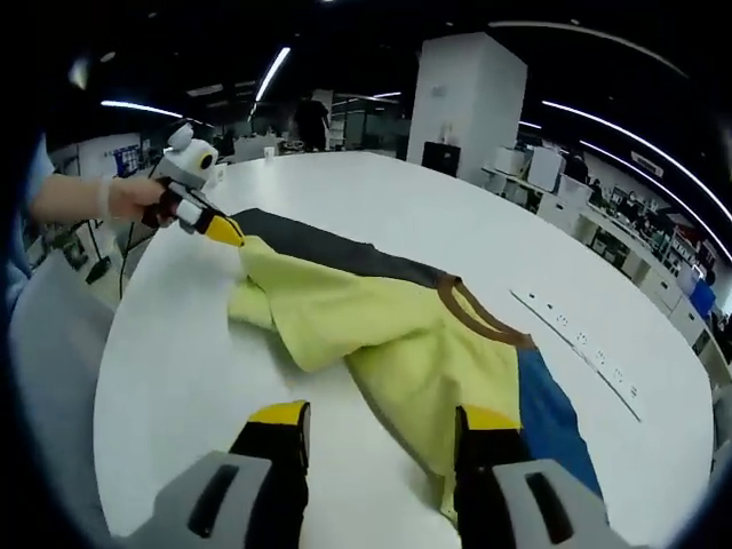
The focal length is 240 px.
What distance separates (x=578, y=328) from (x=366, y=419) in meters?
0.311

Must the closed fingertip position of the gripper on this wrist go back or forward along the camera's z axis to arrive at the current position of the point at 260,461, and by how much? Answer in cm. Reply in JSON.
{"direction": "back", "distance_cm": 7.1}

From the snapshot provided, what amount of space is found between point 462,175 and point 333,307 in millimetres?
2563

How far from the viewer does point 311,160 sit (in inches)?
41.87

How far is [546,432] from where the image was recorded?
0.142 metres

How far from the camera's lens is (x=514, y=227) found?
1.766ft

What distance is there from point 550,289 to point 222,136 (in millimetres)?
5555

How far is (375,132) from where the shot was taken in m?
4.190

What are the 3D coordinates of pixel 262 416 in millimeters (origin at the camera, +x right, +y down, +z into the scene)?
(-49, 53, 85)

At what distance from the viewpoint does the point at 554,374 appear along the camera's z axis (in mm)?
200

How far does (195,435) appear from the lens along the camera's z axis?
0.401ft

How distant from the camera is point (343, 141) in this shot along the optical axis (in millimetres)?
4768

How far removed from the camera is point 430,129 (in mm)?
2298

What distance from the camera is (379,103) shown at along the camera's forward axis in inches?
152.33

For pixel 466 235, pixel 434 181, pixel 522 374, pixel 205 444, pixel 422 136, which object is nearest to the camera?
pixel 205 444

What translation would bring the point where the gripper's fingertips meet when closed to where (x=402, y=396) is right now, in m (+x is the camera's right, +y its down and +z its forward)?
(0.006, 0.020, 0.035)

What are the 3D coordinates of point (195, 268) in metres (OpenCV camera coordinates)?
(-0.279, -0.036, 0.291)

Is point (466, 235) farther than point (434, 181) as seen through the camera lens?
No

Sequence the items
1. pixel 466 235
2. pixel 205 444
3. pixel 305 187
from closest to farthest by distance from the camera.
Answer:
pixel 205 444 < pixel 466 235 < pixel 305 187

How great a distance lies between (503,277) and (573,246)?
0.423 meters

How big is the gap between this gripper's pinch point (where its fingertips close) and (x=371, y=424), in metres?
0.053

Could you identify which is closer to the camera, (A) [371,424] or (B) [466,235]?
(A) [371,424]

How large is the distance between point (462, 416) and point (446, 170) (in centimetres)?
255.7

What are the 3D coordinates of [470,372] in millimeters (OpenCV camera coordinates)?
(77, 67, 184)

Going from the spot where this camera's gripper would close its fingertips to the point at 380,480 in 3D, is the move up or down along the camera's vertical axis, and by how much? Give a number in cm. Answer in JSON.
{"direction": "down", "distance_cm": 6.8}

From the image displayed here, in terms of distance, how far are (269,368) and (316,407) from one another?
2.16 inches

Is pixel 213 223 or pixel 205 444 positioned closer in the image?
pixel 205 444
